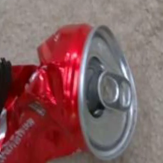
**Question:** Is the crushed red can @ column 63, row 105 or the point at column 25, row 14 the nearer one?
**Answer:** The crushed red can @ column 63, row 105

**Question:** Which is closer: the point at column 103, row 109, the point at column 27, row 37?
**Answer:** The point at column 103, row 109

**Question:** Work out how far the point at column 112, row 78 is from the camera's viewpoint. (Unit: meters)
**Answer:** 0.132 m

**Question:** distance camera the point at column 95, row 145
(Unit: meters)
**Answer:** 0.122 m

